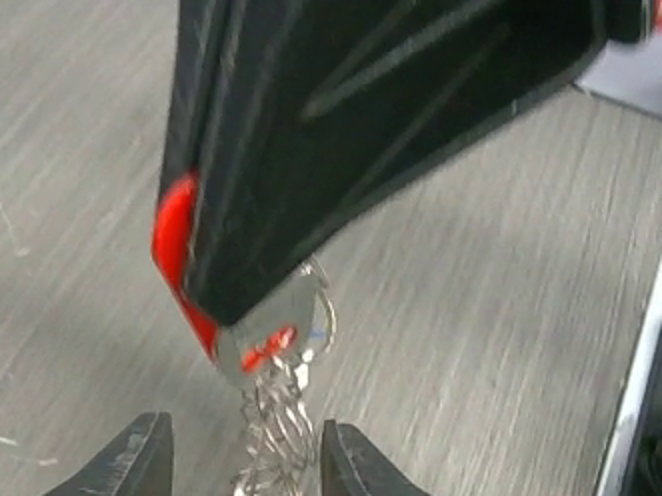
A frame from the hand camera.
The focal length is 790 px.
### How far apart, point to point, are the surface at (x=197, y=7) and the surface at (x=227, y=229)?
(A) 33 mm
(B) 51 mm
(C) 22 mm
(A) 33 mm

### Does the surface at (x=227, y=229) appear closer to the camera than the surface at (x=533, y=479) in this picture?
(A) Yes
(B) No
(A) Yes

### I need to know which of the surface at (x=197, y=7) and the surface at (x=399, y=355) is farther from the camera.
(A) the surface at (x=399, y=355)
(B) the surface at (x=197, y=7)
(A) the surface at (x=399, y=355)

